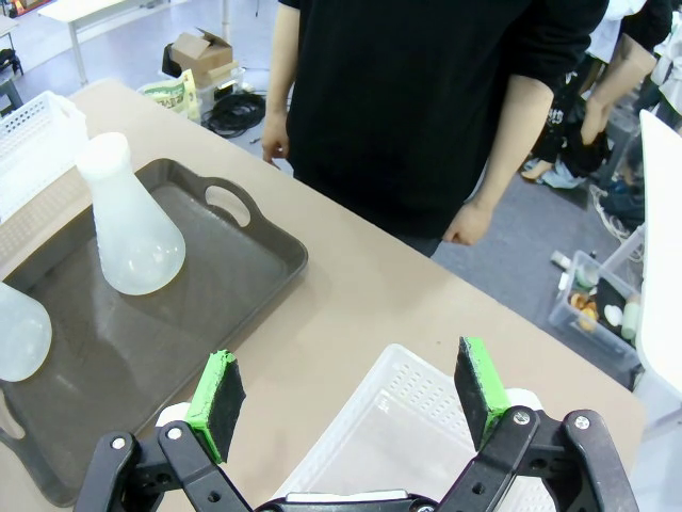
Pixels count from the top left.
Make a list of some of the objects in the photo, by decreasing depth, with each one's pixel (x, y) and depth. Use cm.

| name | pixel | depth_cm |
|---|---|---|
| black cable coil | [233, 114] | 200.4 |
| clear plastic bin | [206, 95] | 192.3 |
| cardboard box | [207, 52] | 177.2 |
| clear plastic bin | [564, 316] | 140.1 |
| white plastic basket | [29, 165] | 43.2 |
| white plastic flask | [141, 250] | 35.4 |
| dark brown tray | [114, 360] | 35.1 |
| white plastic basket | [405, 427] | 34.9 |
| white plastic flask | [26, 332] | 30.7 |

